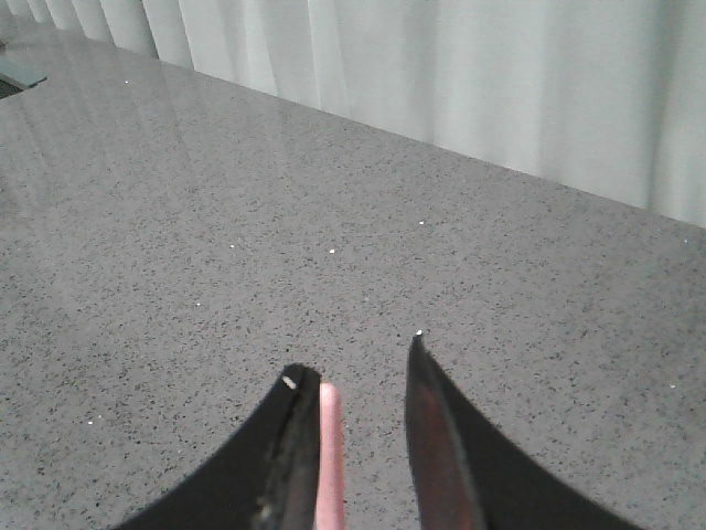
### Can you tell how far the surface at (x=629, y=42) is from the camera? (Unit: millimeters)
From the viewpoint of this photo, the surface at (x=629, y=42) is 466 mm away.

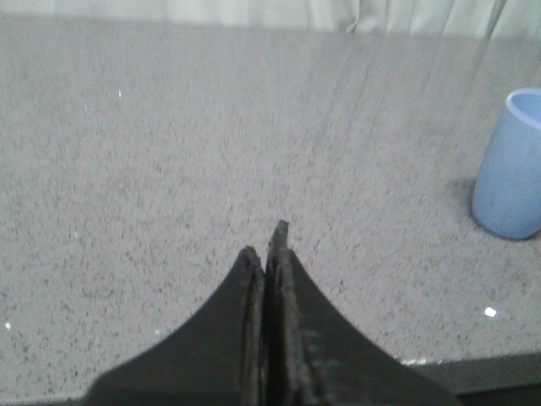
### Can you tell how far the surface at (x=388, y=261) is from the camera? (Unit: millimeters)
From the viewpoint of this photo, the surface at (x=388, y=261) is 322 mm away.

